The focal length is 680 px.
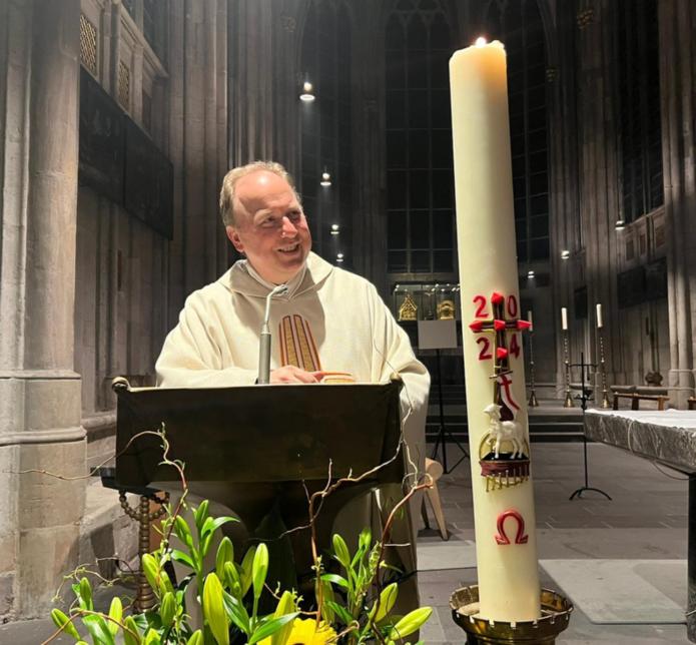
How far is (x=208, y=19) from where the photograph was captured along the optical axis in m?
8.34

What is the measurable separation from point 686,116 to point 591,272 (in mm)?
6162

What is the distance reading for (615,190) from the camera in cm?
1834

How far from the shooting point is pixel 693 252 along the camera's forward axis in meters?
13.0

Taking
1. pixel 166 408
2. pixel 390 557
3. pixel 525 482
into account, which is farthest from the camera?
pixel 390 557

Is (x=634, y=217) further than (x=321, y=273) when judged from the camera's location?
Yes

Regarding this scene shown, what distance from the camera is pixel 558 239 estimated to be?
70.0 feet

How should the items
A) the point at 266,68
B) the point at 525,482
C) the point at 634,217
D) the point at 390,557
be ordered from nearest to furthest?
the point at 525,482 → the point at 390,557 → the point at 266,68 → the point at 634,217

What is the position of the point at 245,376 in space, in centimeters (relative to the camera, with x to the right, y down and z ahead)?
(-25, 13, 165)

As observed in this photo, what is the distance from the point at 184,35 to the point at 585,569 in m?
7.44

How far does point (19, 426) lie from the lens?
3.42 m

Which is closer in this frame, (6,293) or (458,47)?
(6,293)

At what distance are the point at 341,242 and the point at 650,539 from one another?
1891cm

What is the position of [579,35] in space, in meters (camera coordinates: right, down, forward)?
(6.77, -8.40, 19.84)

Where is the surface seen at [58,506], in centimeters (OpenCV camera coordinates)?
(-150, 95, 352)

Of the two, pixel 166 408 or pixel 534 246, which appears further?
pixel 534 246

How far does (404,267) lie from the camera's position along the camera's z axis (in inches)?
928

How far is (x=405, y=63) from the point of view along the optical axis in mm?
24141

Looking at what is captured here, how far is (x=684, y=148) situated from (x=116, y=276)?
11.3 m

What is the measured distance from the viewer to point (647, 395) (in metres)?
14.6

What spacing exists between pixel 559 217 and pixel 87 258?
1782 cm

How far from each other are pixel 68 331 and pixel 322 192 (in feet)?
64.1

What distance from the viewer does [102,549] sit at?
13.0ft
